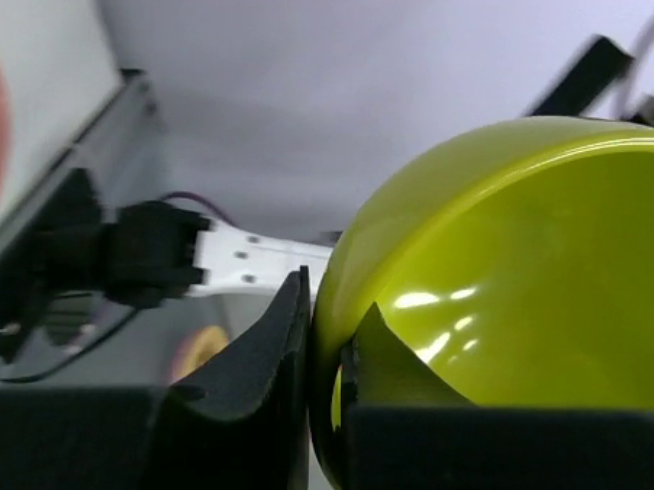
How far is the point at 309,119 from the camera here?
732 millimetres

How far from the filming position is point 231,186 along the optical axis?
822mm

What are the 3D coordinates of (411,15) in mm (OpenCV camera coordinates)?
(95, -259, 624)

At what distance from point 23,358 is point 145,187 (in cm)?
28.7

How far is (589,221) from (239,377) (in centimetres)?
11.6

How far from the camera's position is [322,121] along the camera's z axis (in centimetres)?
73.2

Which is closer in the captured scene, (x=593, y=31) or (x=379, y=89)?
(x=593, y=31)

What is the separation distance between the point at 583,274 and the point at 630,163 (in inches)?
1.79

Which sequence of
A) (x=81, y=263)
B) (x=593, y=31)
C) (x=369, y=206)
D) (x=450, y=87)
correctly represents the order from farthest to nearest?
(x=450, y=87), (x=593, y=31), (x=81, y=263), (x=369, y=206)

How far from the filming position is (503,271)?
0.176 m

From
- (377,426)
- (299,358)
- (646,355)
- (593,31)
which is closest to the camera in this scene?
(377,426)

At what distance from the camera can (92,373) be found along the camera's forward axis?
2.016ft

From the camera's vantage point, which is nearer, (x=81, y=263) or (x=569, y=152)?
(x=569, y=152)

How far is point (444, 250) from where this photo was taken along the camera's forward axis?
168 mm

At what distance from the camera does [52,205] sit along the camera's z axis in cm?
53.7

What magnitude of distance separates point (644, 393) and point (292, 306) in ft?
0.360

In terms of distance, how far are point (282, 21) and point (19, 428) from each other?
0.670 meters

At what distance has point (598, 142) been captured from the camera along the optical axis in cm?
10.2

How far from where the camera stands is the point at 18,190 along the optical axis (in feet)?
1.645

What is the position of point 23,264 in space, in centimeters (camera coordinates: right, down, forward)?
(-26.0, 1.6, 49.9)

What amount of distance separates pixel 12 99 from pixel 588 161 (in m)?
0.495

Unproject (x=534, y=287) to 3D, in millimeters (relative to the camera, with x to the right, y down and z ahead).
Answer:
(65, 13, 174)

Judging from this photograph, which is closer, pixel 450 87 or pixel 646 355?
pixel 646 355
